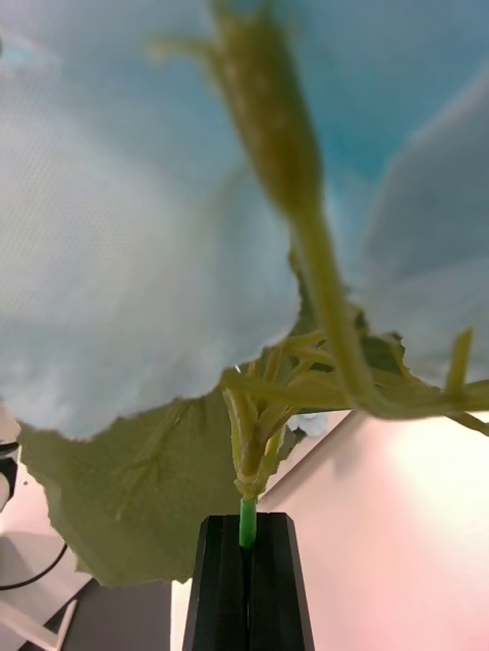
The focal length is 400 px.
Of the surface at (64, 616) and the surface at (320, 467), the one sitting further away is the surface at (64, 616).
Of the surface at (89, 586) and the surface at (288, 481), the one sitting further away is the surface at (89, 586).
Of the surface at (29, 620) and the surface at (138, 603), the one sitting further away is the surface at (29, 620).
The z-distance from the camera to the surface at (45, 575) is 9 ft.
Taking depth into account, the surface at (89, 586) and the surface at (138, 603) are 3 ft apart.
